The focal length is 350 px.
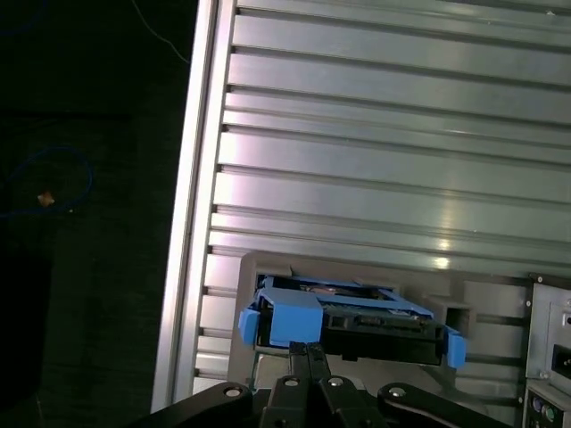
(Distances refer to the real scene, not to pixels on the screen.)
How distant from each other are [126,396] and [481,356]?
44.96 inches

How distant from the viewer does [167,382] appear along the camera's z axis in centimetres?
33.6

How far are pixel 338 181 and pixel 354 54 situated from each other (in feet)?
0.418

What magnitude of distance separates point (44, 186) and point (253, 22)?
109.2cm

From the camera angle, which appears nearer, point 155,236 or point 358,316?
point 358,316

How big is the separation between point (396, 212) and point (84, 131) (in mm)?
1138

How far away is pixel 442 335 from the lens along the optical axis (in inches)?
7.45

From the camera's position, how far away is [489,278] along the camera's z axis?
1.139ft

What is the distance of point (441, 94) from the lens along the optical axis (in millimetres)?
350

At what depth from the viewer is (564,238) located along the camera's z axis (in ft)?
1.147

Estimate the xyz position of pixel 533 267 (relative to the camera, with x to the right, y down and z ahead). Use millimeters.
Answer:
(248, 50, 348)

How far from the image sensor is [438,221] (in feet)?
1.140

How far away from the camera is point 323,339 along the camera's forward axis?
0.187m

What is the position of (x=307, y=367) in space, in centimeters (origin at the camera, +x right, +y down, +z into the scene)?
(0.8, 5.6, 13.2)

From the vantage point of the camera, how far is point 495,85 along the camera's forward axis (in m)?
0.352

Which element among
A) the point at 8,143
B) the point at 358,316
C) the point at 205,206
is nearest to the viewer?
the point at 358,316

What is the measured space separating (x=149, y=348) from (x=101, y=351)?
155 millimetres

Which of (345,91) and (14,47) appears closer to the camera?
(345,91)

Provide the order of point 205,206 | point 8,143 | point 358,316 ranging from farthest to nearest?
point 8,143
point 205,206
point 358,316

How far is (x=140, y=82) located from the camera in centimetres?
115.1

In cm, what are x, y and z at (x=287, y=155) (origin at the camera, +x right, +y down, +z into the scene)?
(0.2, -6.1, 34.6)

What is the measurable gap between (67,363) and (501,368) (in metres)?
1.241

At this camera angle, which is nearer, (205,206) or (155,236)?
(205,206)
